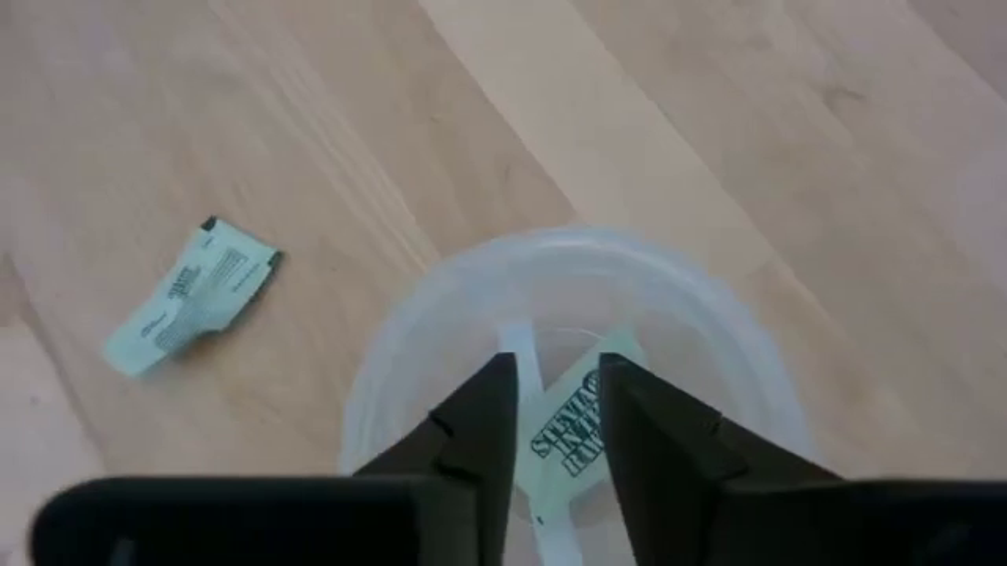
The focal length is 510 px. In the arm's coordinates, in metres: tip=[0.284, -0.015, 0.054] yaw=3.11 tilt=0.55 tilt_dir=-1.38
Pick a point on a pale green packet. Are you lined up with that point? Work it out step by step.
Pale green packet: pixel (225, 264)
Going straight down, the gripper lands at: (560, 373)
Gap right in the image: about -0.120 m
Gap up in the image: about 0.037 m
Image right, in the arm's axes = (cos(yaw), sin(yaw)) = (cos(3.11), sin(3.11)) = (-1.000, 0.032)
Image up, in the arm's axes = (-sin(yaw), cos(yaw)) = (-0.032, -1.000)
Move = gap right * image right + gap up * image up = -0.120 * (-1.000, 0.032) + 0.037 * (-0.032, -1.000) = (0.119, -0.041) m
New position = tip + move = (0.284, -0.015) + (0.119, -0.041) = (0.403, -0.056) m
Length of the move = sqrt(0.119^2 + (-0.041)^2) = 0.126 m
Lined up (within 0.02 m)? 0.126 >= 0.02, so no
